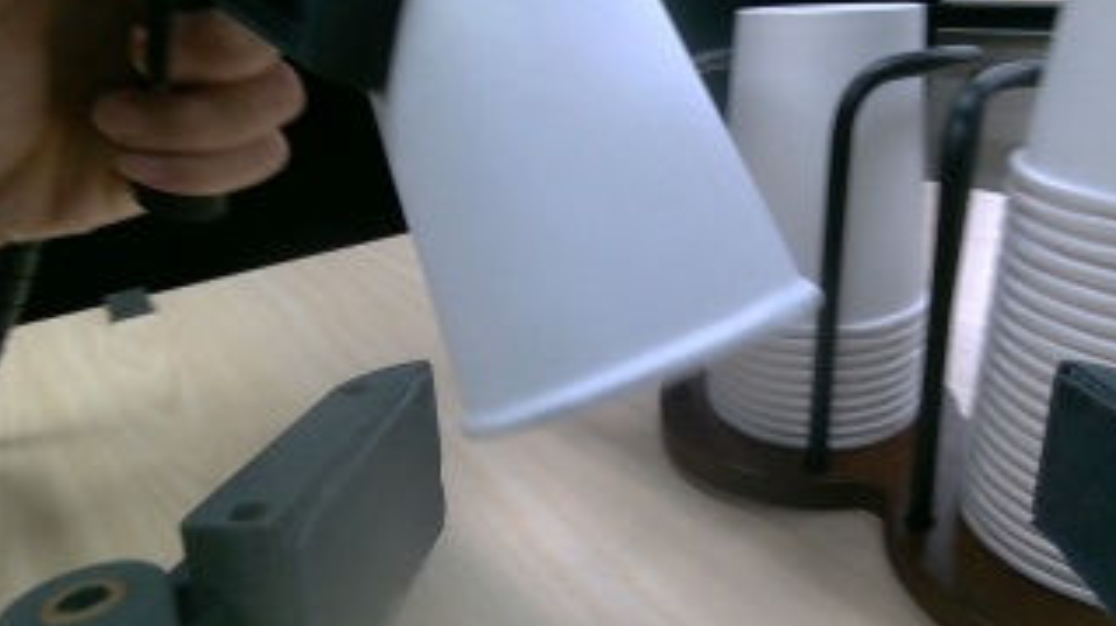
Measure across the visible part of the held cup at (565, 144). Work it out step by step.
True size ~ 5.6 cm
Edge pixels: (401, 192), (711, 103)
Size in the image = sqrt((711 - 401)**2 + (192 - 103)**2) = 323 px
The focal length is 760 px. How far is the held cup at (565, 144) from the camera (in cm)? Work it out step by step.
Distance = focal length * true size / size in the image = 760 * 5.6 / 323 = 13.2 cm
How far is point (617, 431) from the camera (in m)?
0.286
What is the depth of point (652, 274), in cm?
12.3
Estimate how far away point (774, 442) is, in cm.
25.0
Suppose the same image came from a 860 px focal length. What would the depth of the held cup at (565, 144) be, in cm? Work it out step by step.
Distance = focal length * true size / size in the image = 860 * 5.6 / 323 = 14.9 cm
